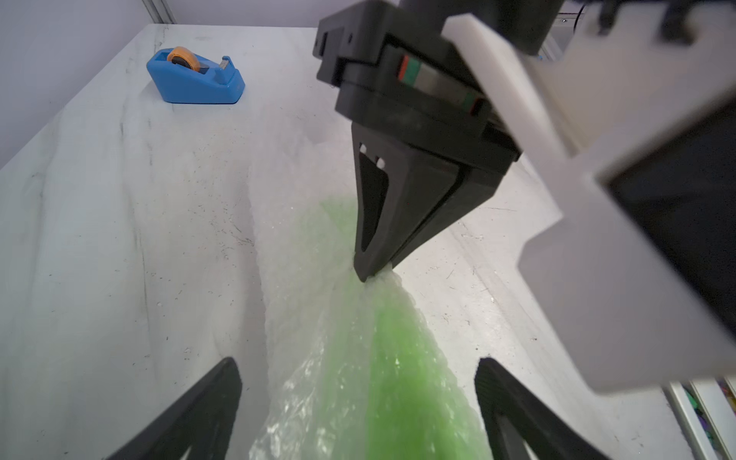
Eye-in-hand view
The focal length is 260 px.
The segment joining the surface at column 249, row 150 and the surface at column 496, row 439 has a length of 0.363 metres.
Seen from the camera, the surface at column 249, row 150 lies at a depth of 0.345 metres.
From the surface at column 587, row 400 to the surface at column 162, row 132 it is 0.546 metres.
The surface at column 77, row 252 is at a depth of 0.267 metres.
